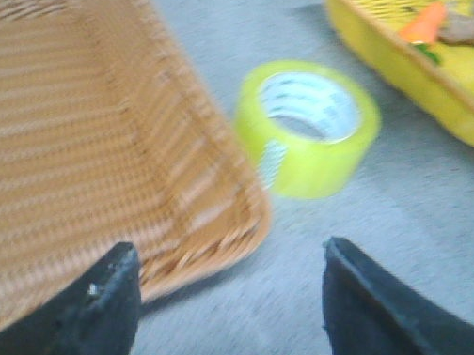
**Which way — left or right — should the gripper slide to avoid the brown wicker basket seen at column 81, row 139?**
right

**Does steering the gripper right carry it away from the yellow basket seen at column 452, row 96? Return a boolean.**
false

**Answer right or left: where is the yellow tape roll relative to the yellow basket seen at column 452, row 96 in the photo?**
left

